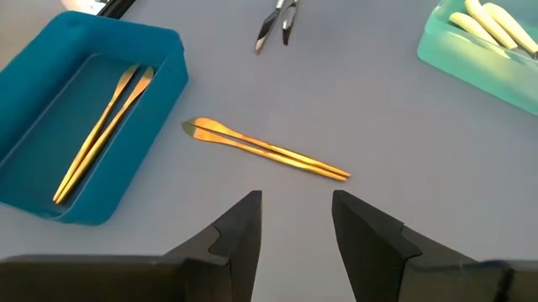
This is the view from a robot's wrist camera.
Relative to the end effector, the pale yellow utensil at pixel (126, 78) falls on the left.
Measured from the fingertips, the brown-gold utensil at pixel (73, 181) is 31.7 cm away.
Projected onto the approach axis, the distance from the fingertips to the pale yellow utensil at pixel (126, 78) comes to 30.6 cm.
For the arm to point straight at the pale yellow utensil at pixel (126, 78), its up/down shift in the gripper's own frame is 2.5 cm up.
